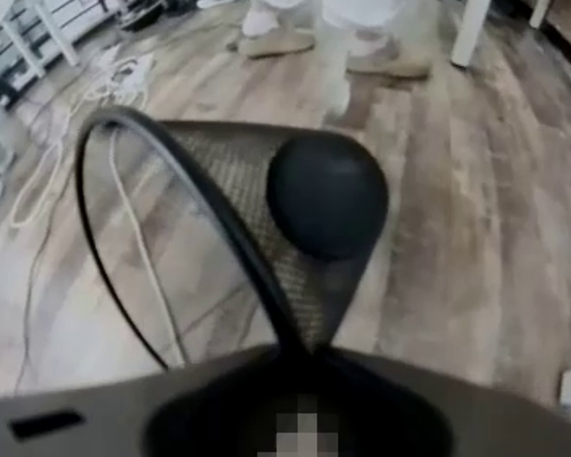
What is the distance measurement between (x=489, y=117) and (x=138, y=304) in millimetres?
923

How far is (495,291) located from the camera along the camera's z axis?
0.31 meters

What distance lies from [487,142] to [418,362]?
0.52 metres

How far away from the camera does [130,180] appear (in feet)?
1.79

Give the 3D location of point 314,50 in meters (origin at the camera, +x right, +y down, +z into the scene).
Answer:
(0.092, -0.615, 0.721)

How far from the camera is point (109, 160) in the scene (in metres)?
0.60

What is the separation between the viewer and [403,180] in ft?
1.42

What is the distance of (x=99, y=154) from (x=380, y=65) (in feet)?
2.84

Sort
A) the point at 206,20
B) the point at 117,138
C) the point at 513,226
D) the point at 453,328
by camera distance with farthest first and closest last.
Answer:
1. the point at 206,20
2. the point at 117,138
3. the point at 513,226
4. the point at 453,328

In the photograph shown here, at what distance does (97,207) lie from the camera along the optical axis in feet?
1.72

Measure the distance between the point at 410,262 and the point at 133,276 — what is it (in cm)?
49.9

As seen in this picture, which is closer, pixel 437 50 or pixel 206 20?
pixel 437 50

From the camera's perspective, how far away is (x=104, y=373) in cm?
34.8

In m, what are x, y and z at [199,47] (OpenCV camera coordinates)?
(-0.379, -0.775, 0.877)

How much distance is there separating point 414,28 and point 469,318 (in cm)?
114.8

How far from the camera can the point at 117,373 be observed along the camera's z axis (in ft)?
1.14

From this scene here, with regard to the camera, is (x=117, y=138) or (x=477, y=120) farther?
(x=117, y=138)

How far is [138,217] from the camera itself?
1.601ft

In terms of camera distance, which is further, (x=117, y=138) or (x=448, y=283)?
(x=117, y=138)

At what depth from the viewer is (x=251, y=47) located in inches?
29.10

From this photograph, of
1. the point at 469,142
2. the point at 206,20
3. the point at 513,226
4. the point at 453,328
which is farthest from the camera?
the point at 206,20

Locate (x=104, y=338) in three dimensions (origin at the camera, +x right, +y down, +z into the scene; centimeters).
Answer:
(-34.0, 20.4, 37.7)

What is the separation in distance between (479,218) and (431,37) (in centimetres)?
86.4
